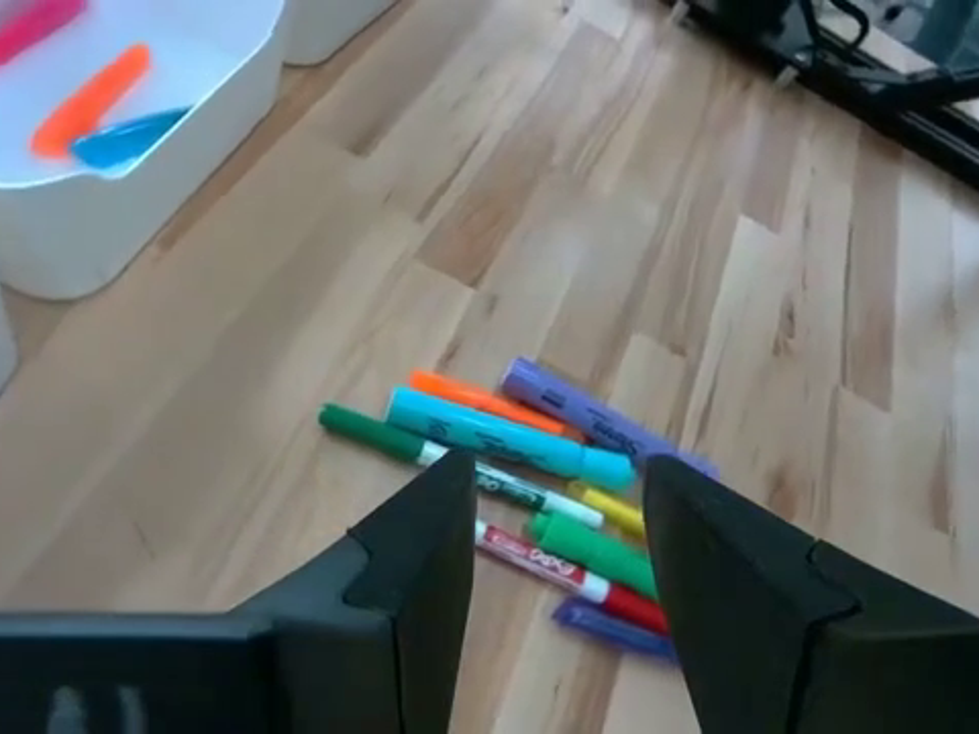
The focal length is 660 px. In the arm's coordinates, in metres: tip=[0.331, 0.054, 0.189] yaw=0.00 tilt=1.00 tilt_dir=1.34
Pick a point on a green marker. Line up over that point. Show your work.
Green marker: at (392, 431)
Where the gripper would land: (382, 682)
Error right in the picture ~ -0.009 m
Error up in the picture ~ 0.100 m
Picture right, in the arm's axes = (cos(yaw), sin(yaw)) = (cos(0.00), sin(0.00)) = (1.000, 0.000)
Picture up, in the arm's axes = (-sin(yaw), cos(yaw)) = (0.000, 1.000)
Move = error right * picture right + error up * picture up = -0.009 * (1.000, 0.000) + 0.100 * (0.000, 1.000) = (-0.009, 0.100) m
Goal = tip + move = (0.331, 0.054) + (-0.009, 0.100) = (0.322, 0.154) m
Distance to move = sqrt((-0.009)**2 + 0.100**2) = 0.100 m
Lined up before the move (within 0.02 m)? 0.100 >= 0.02, so no
